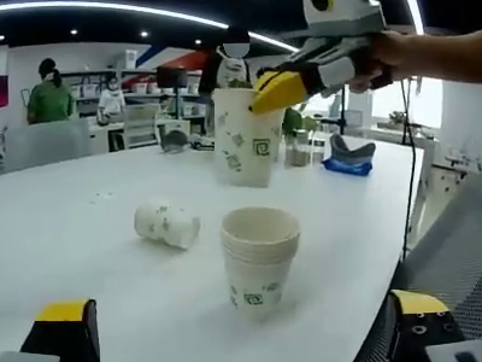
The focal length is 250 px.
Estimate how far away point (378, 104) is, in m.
4.966
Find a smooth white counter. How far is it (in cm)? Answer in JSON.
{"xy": [90, 252], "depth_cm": 33.6}
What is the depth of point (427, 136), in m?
2.754
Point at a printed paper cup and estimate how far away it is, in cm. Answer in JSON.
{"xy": [245, 138], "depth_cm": 21.8}
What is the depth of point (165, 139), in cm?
110.1
